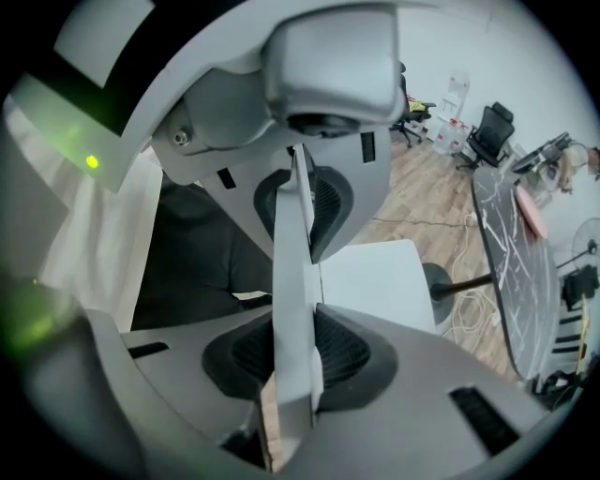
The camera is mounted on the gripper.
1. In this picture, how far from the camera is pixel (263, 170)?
8.6 cm or so.
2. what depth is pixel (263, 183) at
Estimated at 9.0 cm.
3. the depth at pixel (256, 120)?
The camera is 8.6 cm from pixel (256, 120).
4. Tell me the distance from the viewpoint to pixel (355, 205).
Somewhere near 9.8 cm.
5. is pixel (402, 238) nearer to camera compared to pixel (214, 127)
no
